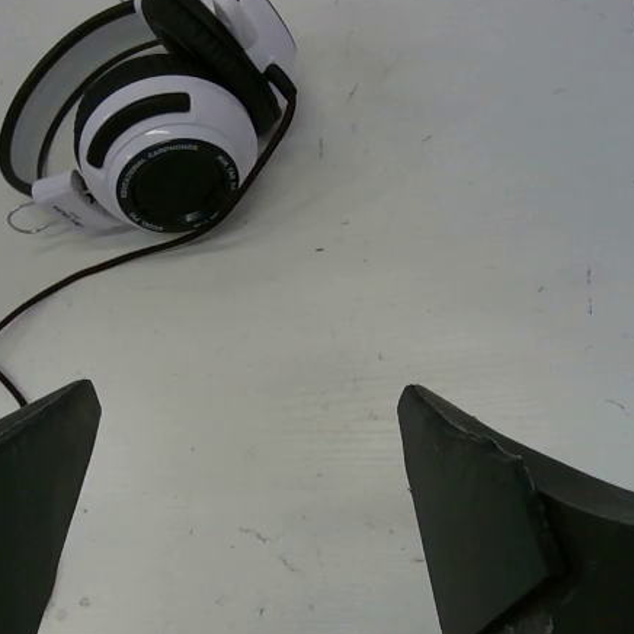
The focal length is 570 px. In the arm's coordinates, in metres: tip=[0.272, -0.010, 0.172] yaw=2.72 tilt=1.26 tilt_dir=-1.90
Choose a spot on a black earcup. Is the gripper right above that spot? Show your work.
Black earcup: at (178, 18)
Going straight down, the gripper lands at: (343, 471)
Offset right in the picture ≈ -0.056 m
Offset up in the picture ≈ 0.205 m
Picture right, in the arm's axes = (cos(yaw), sin(yaw)) = (cos(2.72), sin(2.72)) = (-0.912, 0.409)
Picture up, in the arm's axes = (-sin(yaw), cos(yaw)) = (-0.409, -0.912)
Move = offset right · picture right + offset up · picture up = -0.056 · (-0.912, 0.409) + 0.205 · (-0.409, -0.912) = (-0.033, -0.210) m
New position = tip + move = (0.272, -0.010) + (-0.033, -0.210) = (0.239, -0.220) m
Distance to move = √((-0.033)² + (-0.210)²) = 0.213 m
Lined up (within 0.02 m)? 0.213 ≥ 0.02, so no
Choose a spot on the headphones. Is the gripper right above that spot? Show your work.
Headphones: at (178, 109)
Going straight down, the gripper lands at: (343, 471)
Offset right in the picture ≈ -0.060 m
Offset up in the picture ≈ 0.163 m
Picture right, in the arm's axes = (cos(yaw), sin(yaw)) = (cos(2.72), sin(2.72)) = (-0.912, 0.409)
Picture up, in the arm's axes = (-sin(yaw), cos(yaw)) = (-0.409, -0.912)
Move = offset right · picture right + offset up · picture up = -0.060 · (-0.912, 0.409) + 0.163 · (-0.409, -0.912) = (-0.012, -0.173) m
New position = tip + move = (0.272, -0.010) + (-0.012, -0.173) = (0.260, -0.183) m
Distance to move = √((-0.012)² + (-0.173)²) = 0.173 m
Lined up (within 0.02 m)? 0.173 ≥ 0.02, so no
